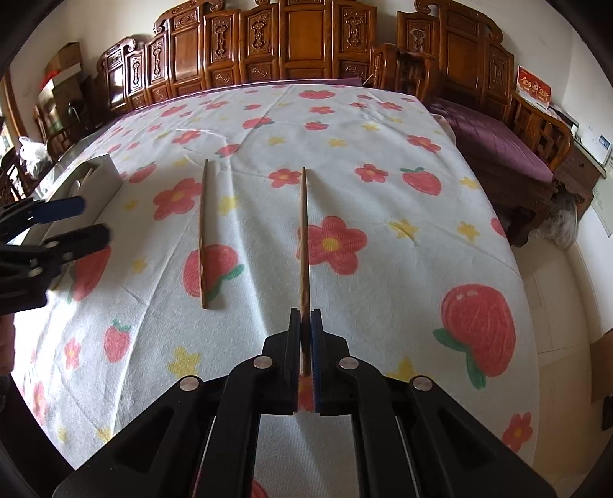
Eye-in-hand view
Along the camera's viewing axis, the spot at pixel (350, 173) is 24.1 cm out.
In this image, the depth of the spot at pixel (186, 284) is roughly 16.9 cm.
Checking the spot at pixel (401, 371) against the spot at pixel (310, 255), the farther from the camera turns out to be the spot at pixel (310, 255).
